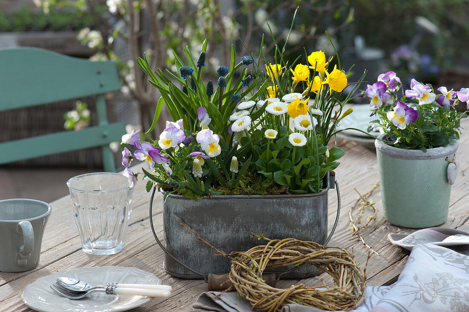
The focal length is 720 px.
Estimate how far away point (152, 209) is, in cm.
130.1
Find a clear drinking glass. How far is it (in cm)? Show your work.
Location: (101, 211)
Endpoints: (97, 172), (105, 254)
Size in the image = √((105 - 97)² + (254 - 172)²) = 82 px
Real size ≈ 12.6 cm
Distance from the camera = focal length · real size / size in the image = 720 · 12.6 / 82 = 110.6 cm
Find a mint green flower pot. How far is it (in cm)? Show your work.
Location: (415, 184)
Endpoints: (407, 149), (423, 226)
Size in the image = √((423 - 407)² + (226 - 149)²) = 79 px
Real size ≈ 12.6 cm
Distance from the camera = focal length · real size / size in the image = 720 · 12.6 / 79 = 114.8 cm
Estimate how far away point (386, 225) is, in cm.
119.8
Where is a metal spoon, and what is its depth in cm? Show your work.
Location: (112, 292)
Endpoints: (50, 287), (170, 293)
Size in the image = √((170 - 50)² + (293 - 287)²) = 120 px
Real size ≈ 15.8 cm
Distance from the camera = focal length · real size / size in the image = 720 · 15.8 / 120 = 94.8 cm
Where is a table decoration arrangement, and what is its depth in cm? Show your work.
Location: (244, 154)
Endpoints: (165, 268), (322, 52)
Size in the image = √((322 - 165)² + (268 - 52)²) = 267 px
Real size ≈ 37.5 cm
Distance from the camera = focal length · real size / size in the image = 720 · 37.5 / 267 = 101.1 cm
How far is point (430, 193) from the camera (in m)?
1.153
